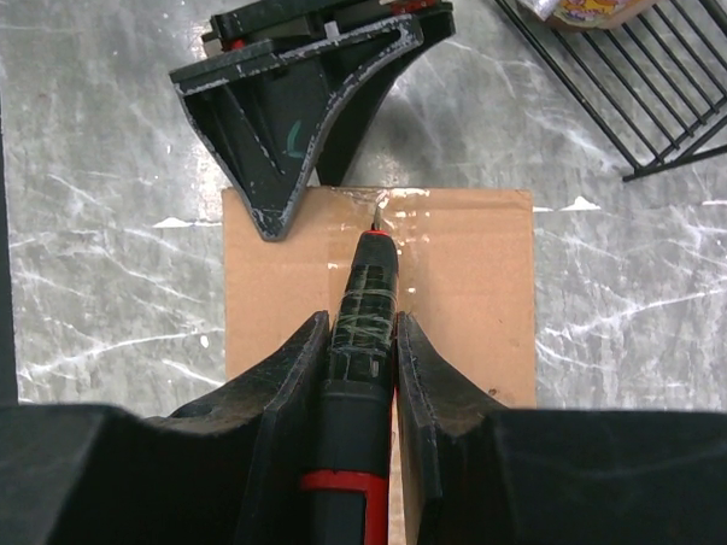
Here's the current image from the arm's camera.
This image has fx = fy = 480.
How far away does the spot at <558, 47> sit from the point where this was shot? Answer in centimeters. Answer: Depth: 34.3 cm.
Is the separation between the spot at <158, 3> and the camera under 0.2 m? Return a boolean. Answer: False
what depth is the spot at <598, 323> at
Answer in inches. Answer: I'd say 13.8 in.
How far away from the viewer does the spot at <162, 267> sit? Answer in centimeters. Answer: 34.4 cm.
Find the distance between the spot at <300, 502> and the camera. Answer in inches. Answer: I'd estimate 4.1 in.
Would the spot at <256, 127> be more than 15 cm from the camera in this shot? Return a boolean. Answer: True
